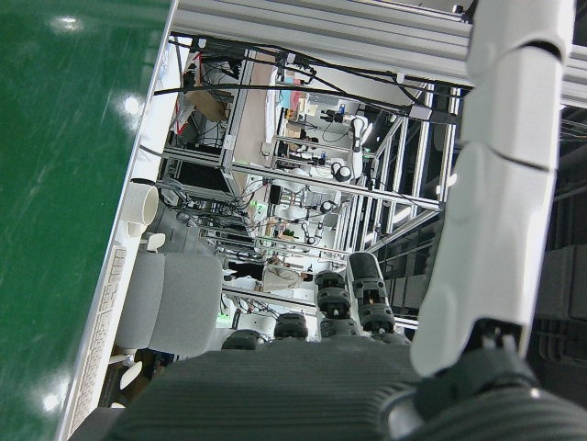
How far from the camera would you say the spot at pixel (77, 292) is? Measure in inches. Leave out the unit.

10.0

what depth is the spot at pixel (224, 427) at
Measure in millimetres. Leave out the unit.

84

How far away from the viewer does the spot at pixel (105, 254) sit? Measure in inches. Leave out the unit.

11.2

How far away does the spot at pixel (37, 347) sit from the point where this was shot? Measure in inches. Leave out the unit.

8.7

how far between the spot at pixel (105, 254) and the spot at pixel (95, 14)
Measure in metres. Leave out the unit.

0.148

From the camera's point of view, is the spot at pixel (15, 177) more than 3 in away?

Yes.

